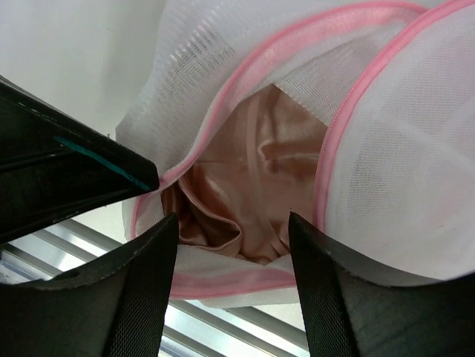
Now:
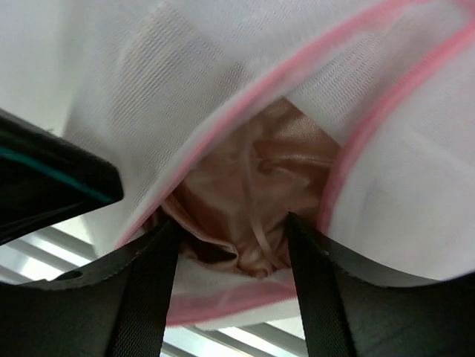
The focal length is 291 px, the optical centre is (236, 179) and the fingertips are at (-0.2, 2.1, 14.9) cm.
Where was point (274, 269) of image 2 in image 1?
[278, 256]
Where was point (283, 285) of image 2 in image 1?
[285, 272]
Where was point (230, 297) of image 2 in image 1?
[233, 280]
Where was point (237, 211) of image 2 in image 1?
[245, 204]
